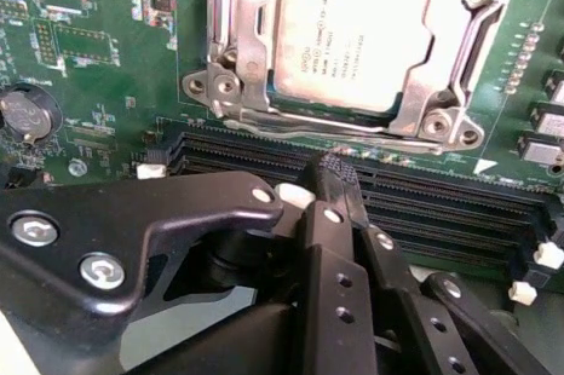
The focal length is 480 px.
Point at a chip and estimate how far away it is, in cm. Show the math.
Location: (351, 32)
Edge pixels: (279, 22), (429, 41)
Span in pixels = sqrt((429 - 279)**2 + (41 - 22)**2) = 151 px
Physical span ~ 4.3 cm
Distance = focal length * physical span / span in pixels = 480 * 4.3 / 151 = 13.7 cm
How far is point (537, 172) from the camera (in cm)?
16.3
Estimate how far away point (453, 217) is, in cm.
17.9
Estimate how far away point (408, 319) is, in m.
0.09
